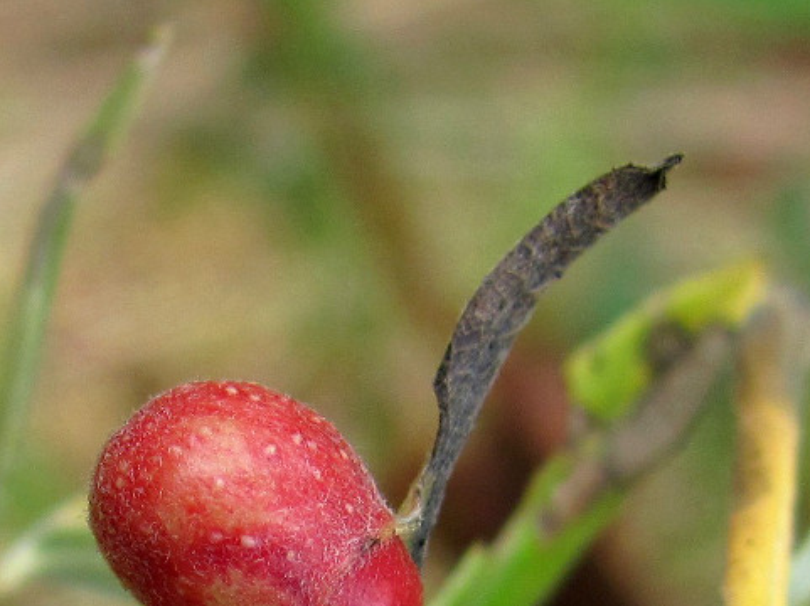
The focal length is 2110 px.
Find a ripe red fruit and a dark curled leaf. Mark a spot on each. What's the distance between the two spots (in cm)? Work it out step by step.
Ripe red fruit: at (255, 534), depth ~ 5.3 cm
Dark curled leaf: at (509, 320), depth ~ 5.6 cm
Difference across the image ~ 0.9 cm
Depth difference = 5.6 - 5.3 = 0.3 cm
Total distance = sqrt(difference across the image**2 + depth difference**2) = sqrt(0.9**2 + 0.3**2) = 0.9 cm
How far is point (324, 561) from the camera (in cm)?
5.3
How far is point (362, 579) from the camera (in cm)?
5.4
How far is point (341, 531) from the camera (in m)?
0.054
